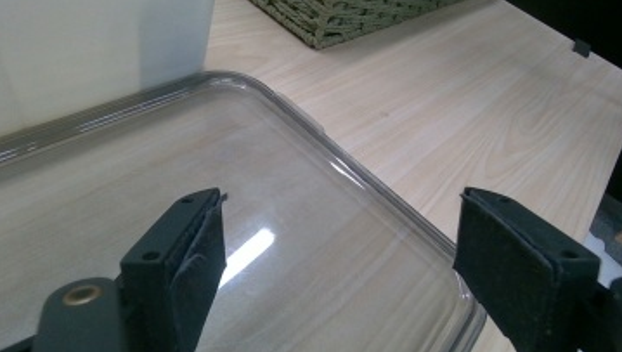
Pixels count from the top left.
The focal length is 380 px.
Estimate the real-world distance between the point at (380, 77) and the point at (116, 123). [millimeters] 196mm
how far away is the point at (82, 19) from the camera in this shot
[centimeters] 15.5cm
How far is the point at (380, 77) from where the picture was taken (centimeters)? 30.1cm
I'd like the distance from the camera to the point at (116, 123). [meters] 0.193m
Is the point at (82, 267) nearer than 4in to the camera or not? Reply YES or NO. NO
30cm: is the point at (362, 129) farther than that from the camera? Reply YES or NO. NO
